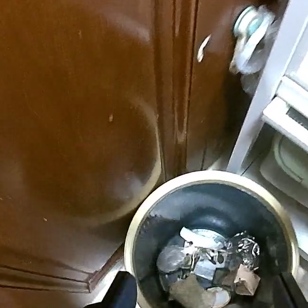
Please tell me the depth of pixel <234, 259> as seen from the camera. (in inches) Reply in plain English. Answer: Roughly 17.6 inches from the viewpoint.
Please identify which of pixel <273, 116> and pixel <289, 42> is nearest the camera. Reply in plain English. Answer: Pixel <289, 42>.
how far apart pixel <127, 31> and pixel <289, 42>
(in inches) Reply in plain English. Answer: roughly 5.0 inches
Do you think pixel <246, 269> or pixel <46, 167> is closer to the camera? Reply in plain English. Answer: That's pixel <46, 167>.
Which lies at the greater depth: pixel <127, 31> or pixel <204, 267>? Reply in plain English. Answer: Pixel <204, 267> is more distant.
How far apart, point to point, are pixel <46, 167> and pixel <273, 116> (inches)? Reply in plain English. Answer: About 8.1 inches.
Pixel <204, 267> from pixel <246, 269>, distance (inches)? Reply in plain English. Answer: I'd say 3.1 inches.
